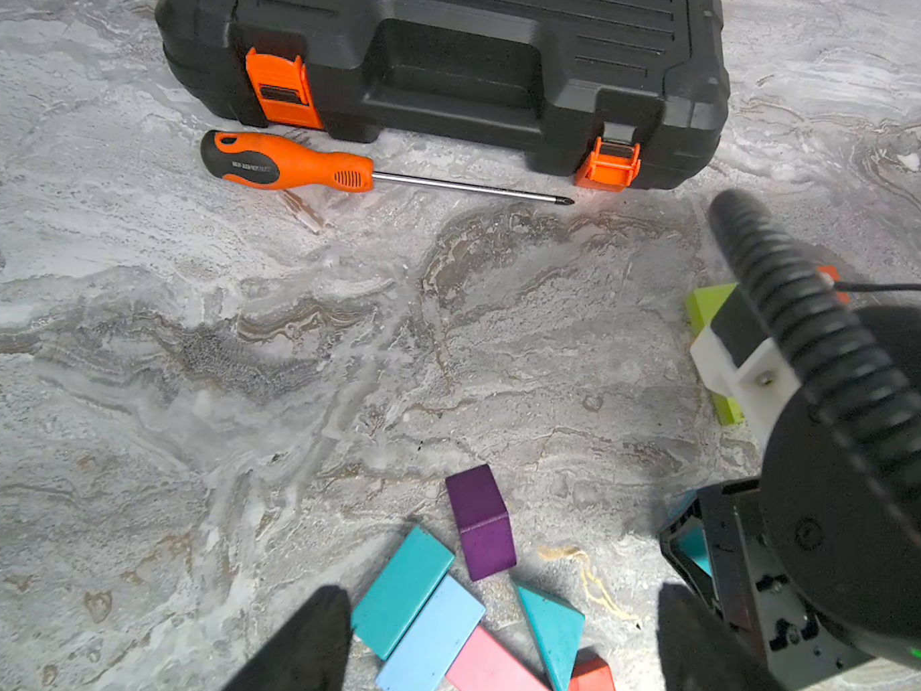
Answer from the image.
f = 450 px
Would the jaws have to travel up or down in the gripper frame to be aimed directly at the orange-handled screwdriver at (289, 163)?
Up
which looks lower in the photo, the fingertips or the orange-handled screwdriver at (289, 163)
The fingertips
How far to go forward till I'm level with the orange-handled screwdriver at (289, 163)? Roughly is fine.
Approx. 27 centimetres
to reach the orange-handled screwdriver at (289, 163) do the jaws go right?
No
